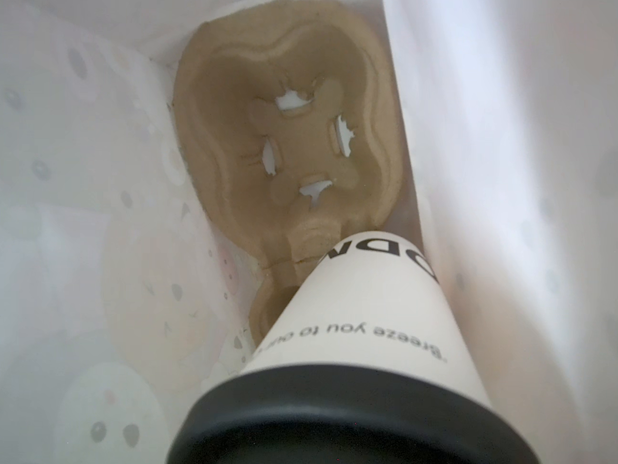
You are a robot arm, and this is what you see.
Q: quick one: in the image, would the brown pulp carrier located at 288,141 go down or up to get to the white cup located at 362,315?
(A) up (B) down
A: B
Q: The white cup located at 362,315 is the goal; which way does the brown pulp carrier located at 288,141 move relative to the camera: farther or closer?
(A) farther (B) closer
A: B
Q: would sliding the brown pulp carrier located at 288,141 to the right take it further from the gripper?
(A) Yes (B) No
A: B
